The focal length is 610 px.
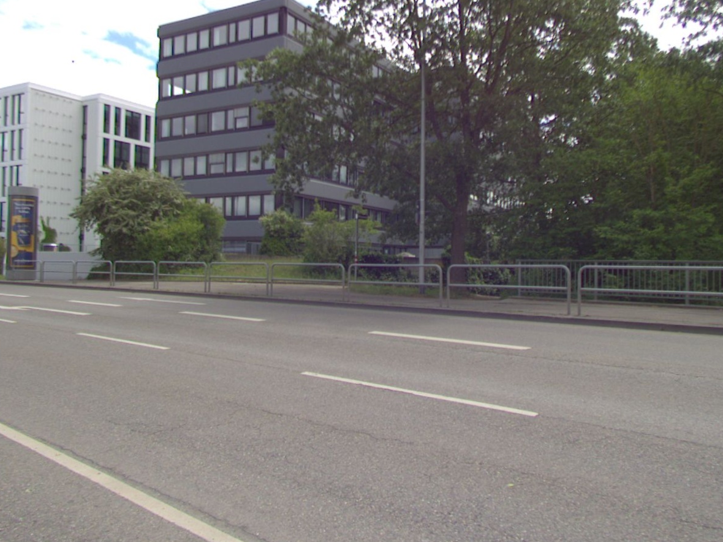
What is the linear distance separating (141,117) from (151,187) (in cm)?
4170

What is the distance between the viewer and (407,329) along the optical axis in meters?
11.8

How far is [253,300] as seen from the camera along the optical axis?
1840 cm

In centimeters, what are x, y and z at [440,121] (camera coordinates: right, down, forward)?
(270, -499, 2081)

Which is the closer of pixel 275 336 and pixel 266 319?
pixel 275 336

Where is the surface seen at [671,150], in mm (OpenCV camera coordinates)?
(9440, -3560, 18576)

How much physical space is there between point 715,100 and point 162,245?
23.5 metres

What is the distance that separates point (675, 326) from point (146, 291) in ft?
57.3

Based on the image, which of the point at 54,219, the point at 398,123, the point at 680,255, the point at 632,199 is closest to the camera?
the point at 680,255

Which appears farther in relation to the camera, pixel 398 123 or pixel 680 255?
pixel 398 123

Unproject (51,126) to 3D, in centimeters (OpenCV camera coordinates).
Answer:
(-3189, -1444, 6195)

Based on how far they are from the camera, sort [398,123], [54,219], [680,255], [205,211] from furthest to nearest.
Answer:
[54,219] > [205,211] > [398,123] > [680,255]

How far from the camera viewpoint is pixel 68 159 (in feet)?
209

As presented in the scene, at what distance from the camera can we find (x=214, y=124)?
48516 mm

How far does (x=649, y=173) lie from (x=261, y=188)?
3190cm

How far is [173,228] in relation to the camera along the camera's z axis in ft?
94.4

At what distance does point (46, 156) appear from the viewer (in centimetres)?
6154

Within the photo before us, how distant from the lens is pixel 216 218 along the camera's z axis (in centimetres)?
3052

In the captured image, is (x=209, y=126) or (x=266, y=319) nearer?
(x=266, y=319)

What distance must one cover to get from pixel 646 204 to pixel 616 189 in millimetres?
1096

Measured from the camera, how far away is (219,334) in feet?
36.0

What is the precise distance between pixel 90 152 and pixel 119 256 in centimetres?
3730

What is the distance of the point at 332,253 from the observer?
30.9 metres
